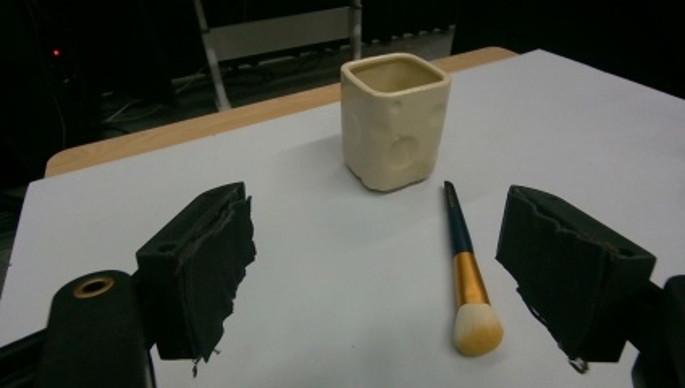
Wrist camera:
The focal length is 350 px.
(1) Estimate the distance between the camera and the white sheet @ (567, 122).
[A] 44.7 cm [B] 23.9 cm [C] 12.8 cm
Solution: [A]
(2) What depth does the camera see the brush @ (467, 272) at?
[A] 25.7 cm [B] 12.9 cm [C] 18.2 cm
Solution: [A]
(3) Could you estimate how much farther the spot at (167, 170) is from the camera than the cup @ (396, 122)?
[A] 9.2 cm [B] 3.3 cm [C] 5.5 cm
Solution: [A]
(4) Does the gap between the lens and the spot at (403, 118) exceed 12 cm?
[A] Yes [B] No
Solution: [A]
(5) Guess how far the spot at (643, 219) is from the lens.
[A] 66.5 cm [B] 140.0 cm [C] 31.6 cm [D] 15.0 cm
Solution: [C]
